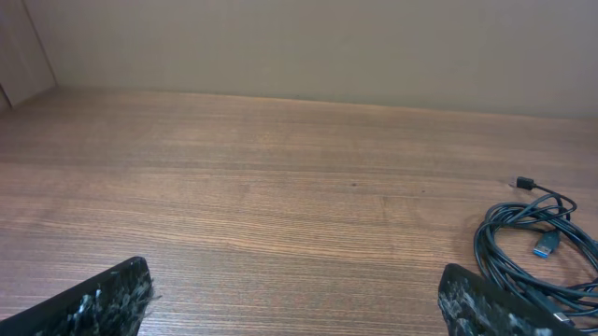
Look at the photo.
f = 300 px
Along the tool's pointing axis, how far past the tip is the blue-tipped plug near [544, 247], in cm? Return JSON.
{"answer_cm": 16.6}

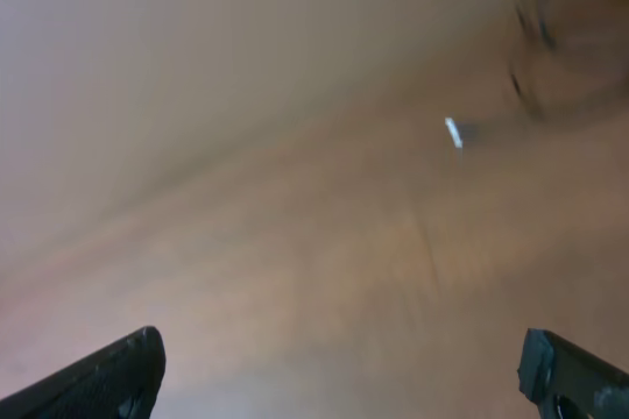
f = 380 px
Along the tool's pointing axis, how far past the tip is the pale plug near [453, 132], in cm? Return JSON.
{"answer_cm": 32.1}

